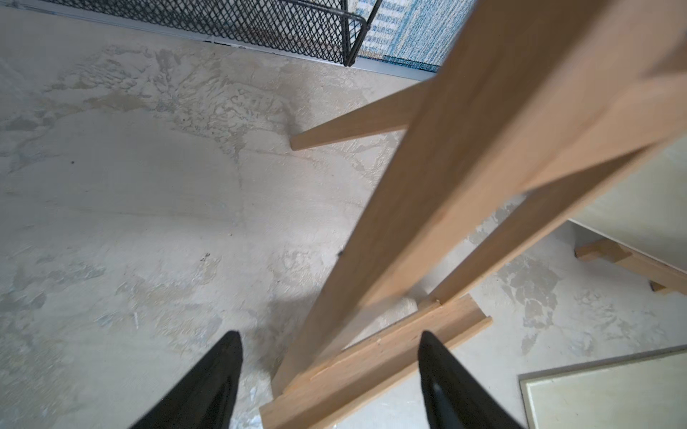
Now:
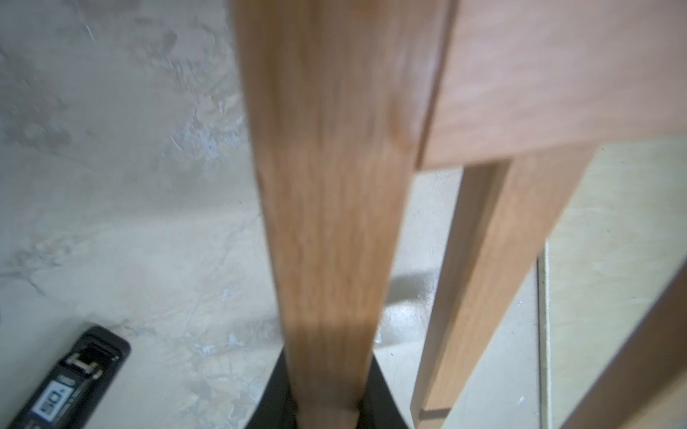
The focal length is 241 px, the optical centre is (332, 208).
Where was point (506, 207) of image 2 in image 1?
moved
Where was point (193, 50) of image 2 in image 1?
[233, 324]
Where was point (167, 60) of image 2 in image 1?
[205, 335]
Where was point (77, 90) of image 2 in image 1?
[94, 373]
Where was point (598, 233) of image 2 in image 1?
out of view
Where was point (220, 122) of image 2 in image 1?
[247, 403]
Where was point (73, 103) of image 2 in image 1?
[85, 389]
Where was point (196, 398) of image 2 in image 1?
out of view
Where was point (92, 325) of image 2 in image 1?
out of view
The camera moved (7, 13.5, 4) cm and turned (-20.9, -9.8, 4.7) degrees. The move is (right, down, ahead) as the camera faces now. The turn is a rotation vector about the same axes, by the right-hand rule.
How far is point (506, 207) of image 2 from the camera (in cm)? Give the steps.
In image 1: it moved, so can't triangulate
Depth ≈ 5.3 cm
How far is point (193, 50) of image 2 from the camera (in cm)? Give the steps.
In image 1: (233, 324)
Lens distortion: small, but non-square pixels can throw off triangulation
Depth ≈ 19.2 cm
